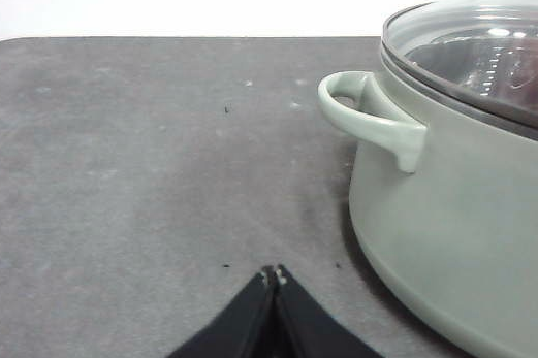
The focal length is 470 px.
Say right or left: where is the lid at (498, 53) relative to the gripper jaws in the photo?
=> right
Against the lid at (498, 53) as a reference, what is the depth of the steamer at (482, 237) relative to the camera? Answer farther or closer.
=> closer
If the robot picked up the steamer at (482, 237), which way would it have to carry it in the image to reach the lid at (498, 53), down or up?
=> up
In which direction, left or right, would the steamer at (482, 237) need to slide to be horizontally centred in this wrist-camera image?
=> left
